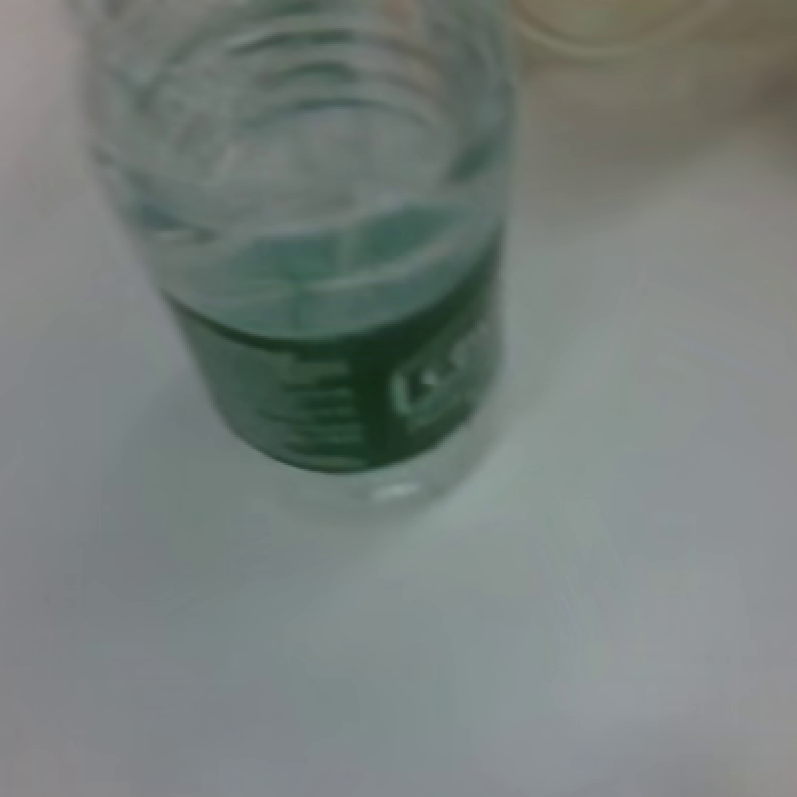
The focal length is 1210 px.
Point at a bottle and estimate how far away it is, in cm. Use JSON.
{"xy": [264, 224], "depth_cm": 17.0}
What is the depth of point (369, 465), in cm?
23.2
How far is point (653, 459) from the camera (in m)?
0.256
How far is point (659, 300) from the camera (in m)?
0.270
